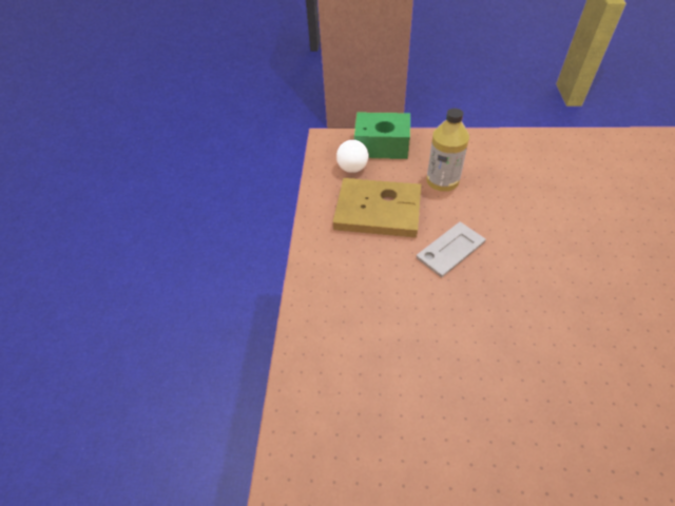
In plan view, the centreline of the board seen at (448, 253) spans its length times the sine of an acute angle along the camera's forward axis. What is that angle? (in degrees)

Roughly 41 deg

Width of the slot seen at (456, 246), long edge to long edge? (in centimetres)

Roughly 3.1 cm

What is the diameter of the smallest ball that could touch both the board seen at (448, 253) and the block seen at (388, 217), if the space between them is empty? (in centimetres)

Roughly 3.2 cm

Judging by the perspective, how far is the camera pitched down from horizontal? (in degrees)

Roughly 51 deg

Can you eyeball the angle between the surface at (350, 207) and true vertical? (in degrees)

Roughly 90 deg

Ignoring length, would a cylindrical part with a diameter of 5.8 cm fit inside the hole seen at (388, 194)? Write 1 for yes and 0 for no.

0

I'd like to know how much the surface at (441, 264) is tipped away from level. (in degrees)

Roughly 0 deg

